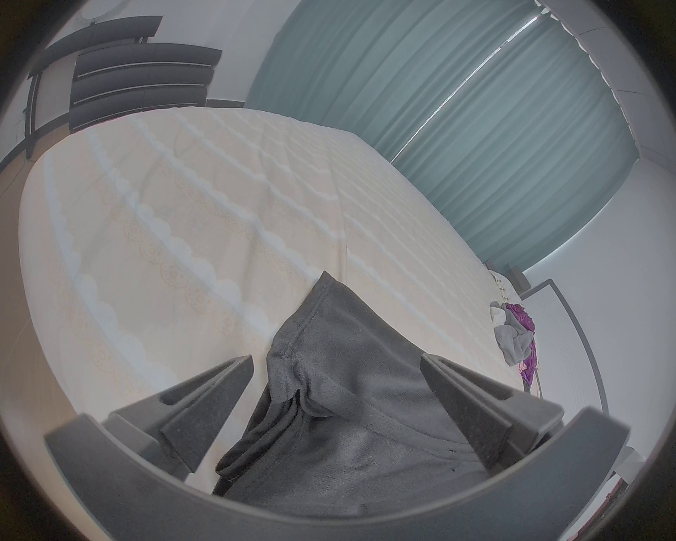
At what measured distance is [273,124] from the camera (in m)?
0.371

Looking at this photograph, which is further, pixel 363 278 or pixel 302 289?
pixel 363 278

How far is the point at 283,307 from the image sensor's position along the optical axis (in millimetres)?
153

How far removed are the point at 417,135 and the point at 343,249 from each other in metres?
1.477

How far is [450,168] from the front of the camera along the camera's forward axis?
1175 mm

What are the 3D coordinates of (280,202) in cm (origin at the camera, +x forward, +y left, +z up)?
(21.9, 7.4, 8.7)

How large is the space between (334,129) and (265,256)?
985mm

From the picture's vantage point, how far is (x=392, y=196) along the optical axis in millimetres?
568

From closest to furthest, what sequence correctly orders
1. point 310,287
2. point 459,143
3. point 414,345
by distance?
point 310,287 → point 414,345 → point 459,143

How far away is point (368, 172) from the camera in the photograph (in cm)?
56.6

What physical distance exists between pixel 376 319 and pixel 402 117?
5.218ft

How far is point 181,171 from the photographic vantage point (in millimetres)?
149

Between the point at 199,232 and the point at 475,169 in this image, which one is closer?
the point at 199,232

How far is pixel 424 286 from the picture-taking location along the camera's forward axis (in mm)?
330

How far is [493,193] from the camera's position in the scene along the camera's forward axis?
1131 mm

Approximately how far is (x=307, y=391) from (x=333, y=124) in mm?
1786

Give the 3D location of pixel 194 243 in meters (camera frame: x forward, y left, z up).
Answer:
(0.126, 0.118, 0.022)

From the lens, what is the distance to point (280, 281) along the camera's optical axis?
0.541ft

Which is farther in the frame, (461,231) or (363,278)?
(461,231)

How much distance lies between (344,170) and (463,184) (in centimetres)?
133.1

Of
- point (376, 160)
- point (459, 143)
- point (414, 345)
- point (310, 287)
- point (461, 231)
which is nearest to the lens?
point (310, 287)

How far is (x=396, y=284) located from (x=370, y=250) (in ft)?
0.217

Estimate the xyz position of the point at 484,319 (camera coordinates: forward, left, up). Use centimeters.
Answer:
(48.3, -47.7, -15.8)
